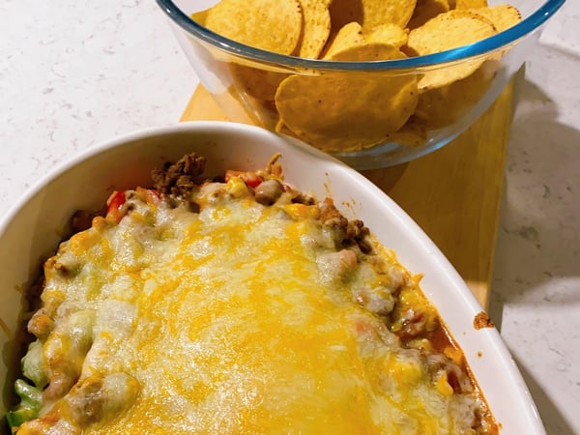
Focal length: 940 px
Prompt: Looking at this picture, how long is the diced tomato at (246, 177)? Measure in millimetres. No need to be exact. Answer in JSON.
Response: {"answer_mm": 18}

Prompt: How far is the food in casserole dish at (235, 321) to the diced tomato at (246, 177)? Measure in millimetres. No need to be exact. Answer in JSON.
Response: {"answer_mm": 96}

Prompt: Which is farther out, the wooden cutting board or the food in casserole dish? Answer in JSON.
Response: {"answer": "wooden cutting board"}

Prompt: What would the round corn chip at (348, 102) measure tip to tip? Measure in millimetres. No need to be exact. Answer in JSON.
Response: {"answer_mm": 64}

